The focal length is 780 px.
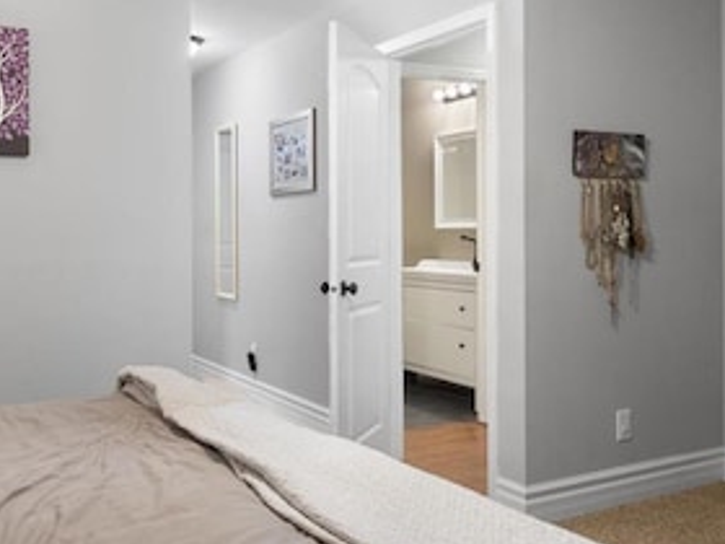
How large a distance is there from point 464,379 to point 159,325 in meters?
2.51

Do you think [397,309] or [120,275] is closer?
[120,275]

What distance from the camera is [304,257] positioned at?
15.1ft

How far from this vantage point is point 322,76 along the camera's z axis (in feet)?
14.4

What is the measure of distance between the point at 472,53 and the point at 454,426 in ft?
7.89

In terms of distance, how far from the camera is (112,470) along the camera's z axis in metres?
1.64

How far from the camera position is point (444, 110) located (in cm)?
603

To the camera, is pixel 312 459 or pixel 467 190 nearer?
pixel 312 459

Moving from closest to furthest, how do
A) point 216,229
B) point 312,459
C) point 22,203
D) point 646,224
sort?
1. point 312,459
2. point 22,203
3. point 646,224
4. point 216,229

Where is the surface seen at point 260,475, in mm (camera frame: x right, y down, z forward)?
(-212, 403, 1578)

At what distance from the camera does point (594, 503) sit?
353 centimetres

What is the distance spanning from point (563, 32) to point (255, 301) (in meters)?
2.70

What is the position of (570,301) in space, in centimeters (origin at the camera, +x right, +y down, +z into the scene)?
(84, 11, 343)

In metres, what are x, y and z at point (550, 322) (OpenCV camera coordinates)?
(0.74, 0.19, 3.37)

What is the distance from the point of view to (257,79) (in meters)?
5.11

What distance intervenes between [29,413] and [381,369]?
219 centimetres

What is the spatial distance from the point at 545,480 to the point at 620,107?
1612 millimetres

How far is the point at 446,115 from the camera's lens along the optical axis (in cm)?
601

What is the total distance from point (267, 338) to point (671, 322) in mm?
2367

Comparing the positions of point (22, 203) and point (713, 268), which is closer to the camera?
point (22, 203)

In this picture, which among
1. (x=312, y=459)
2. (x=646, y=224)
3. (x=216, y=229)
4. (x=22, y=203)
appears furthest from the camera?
(x=216, y=229)

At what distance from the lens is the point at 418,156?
20.0 ft

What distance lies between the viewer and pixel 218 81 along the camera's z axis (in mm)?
5612
